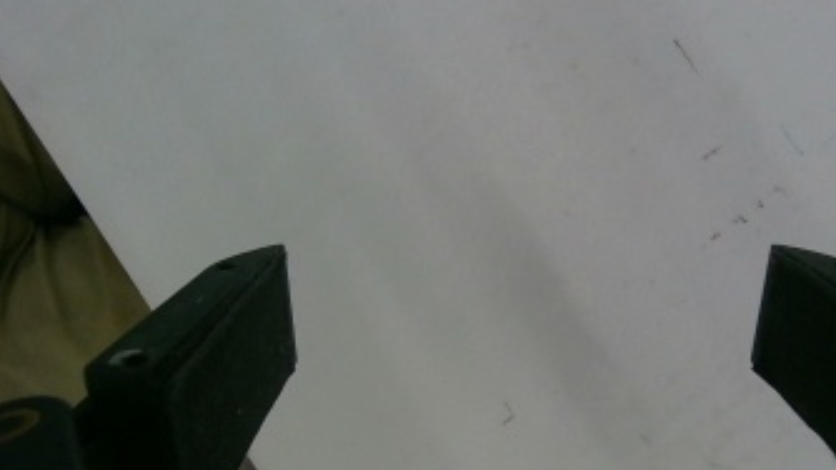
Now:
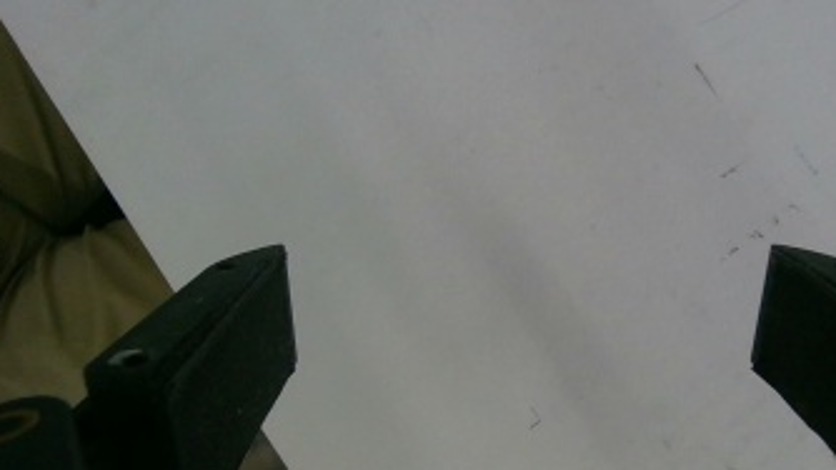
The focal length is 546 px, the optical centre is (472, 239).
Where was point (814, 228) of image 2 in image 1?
[801, 212]
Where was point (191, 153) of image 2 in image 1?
[150, 140]
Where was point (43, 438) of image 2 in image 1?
on the gripper
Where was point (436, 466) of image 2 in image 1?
[407, 462]
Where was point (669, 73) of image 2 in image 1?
[647, 49]
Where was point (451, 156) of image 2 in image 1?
[419, 140]
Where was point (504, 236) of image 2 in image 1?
[474, 223]
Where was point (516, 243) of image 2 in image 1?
[487, 231]
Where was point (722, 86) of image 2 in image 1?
[703, 62]
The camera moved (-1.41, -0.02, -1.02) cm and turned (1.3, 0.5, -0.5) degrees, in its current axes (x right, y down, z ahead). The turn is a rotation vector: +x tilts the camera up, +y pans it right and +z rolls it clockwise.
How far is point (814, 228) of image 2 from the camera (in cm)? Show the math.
Match in image 1: (801, 212)
Lens distortion: small
Without the rotation = (801, 212) rotated by (-1.3, -0.5, 0.5) degrees = (794, 227)
Disparity in x = 794 − 814 = -20 px
Pixels from centre = 794 − 472 = 322 px
Depth = (focal length × move right − pixels from centre × move ahead) ÷ disparity = (546 × (-1.41) − 322 × (-1.02)) ÷ (-20) = (-769.86 − (-328.44)) ÷ (-20) = -441.42 ÷ (-20) = 22.1 cm
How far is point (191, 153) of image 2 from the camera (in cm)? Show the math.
Match in image 1: (150, 140)
Lens distortion: small
Without the rotation = (150, 140) rotated by (-1.3, -0.5, 0.5) degrees = (146, 149)
Disparity in x = 146 − 191 = -45 px
Pixels from centre = 146 − 472 = -326 px
Depth = (focal length × move right − pixels from centre × move ahead) ÷ disparity = (546 × (-1.41) − (-326) × (-1.02)) ÷ (-45) = (-769.86 − 332.52) ÷ (-45) = -1102.38 ÷ (-45) = 24.5 cm
